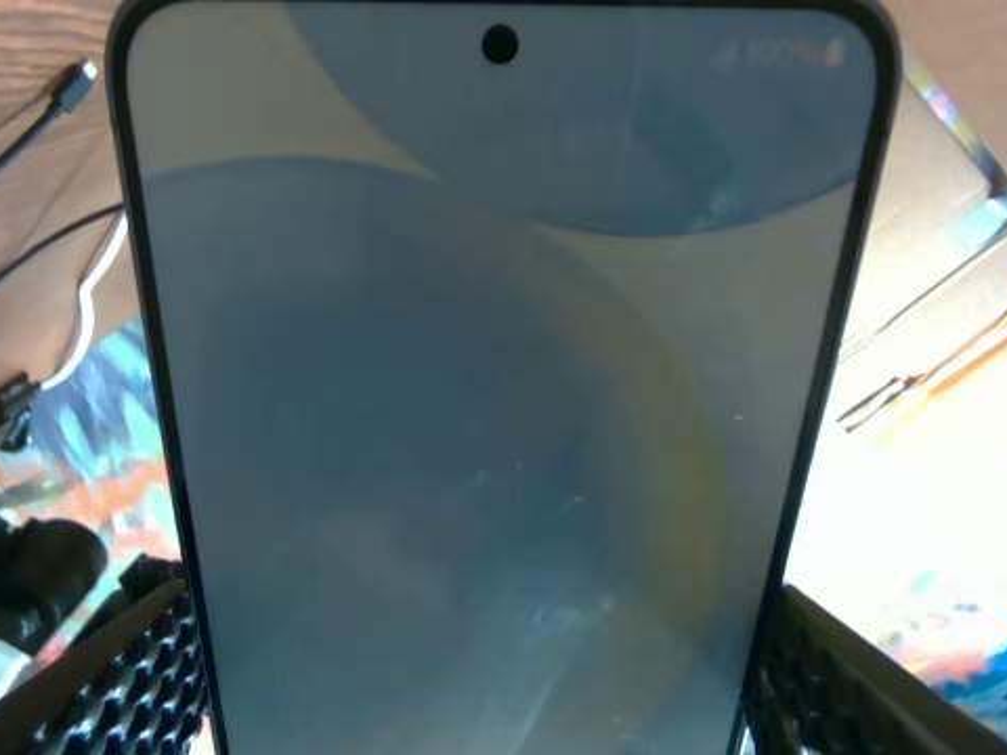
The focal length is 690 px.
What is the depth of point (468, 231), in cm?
7.5
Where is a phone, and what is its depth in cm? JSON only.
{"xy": [496, 210], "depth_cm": 7.4}
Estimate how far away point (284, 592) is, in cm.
9.4
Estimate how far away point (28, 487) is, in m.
1.07
